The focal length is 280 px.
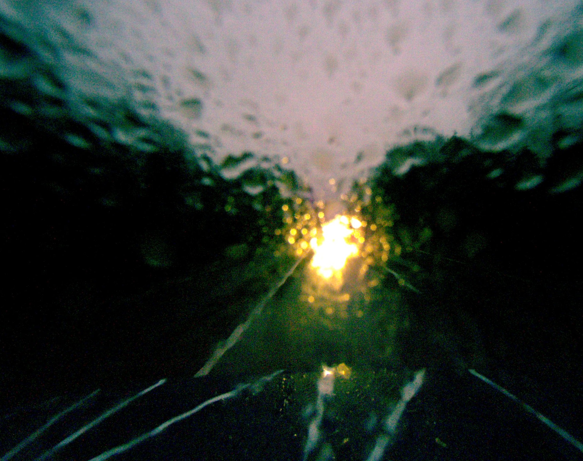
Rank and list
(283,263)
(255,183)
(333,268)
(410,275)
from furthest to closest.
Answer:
(255,183) > (283,263) > (333,268) > (410,275)

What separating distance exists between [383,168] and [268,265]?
153 feet

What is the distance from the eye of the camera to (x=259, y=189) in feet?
107

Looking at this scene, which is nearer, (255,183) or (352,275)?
(352,275)

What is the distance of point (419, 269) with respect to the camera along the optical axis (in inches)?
384

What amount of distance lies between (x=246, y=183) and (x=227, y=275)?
19190 mm

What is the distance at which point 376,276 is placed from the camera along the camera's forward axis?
8.80 m

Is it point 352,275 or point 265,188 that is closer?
point 352,275

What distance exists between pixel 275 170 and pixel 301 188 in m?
11.6

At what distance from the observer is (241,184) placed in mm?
28076

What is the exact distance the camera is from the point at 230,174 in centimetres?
3125

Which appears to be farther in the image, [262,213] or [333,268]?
[262,213]

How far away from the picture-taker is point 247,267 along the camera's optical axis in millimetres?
13702

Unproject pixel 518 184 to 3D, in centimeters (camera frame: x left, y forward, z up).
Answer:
(-1981, 2189, 400)

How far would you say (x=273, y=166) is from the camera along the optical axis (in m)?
54.3

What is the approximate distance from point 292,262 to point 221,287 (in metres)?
5.30

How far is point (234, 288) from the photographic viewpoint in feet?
28.8

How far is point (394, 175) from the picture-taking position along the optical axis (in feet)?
166

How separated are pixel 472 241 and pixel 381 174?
1528 inches

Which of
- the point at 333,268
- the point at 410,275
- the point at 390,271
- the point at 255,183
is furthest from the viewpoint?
the point at 255,183

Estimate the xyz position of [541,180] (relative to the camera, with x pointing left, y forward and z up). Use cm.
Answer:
(-1553, 1544, 314)

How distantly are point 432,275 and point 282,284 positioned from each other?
191 inches

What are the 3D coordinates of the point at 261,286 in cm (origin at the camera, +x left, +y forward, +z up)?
(89, 870, -169)
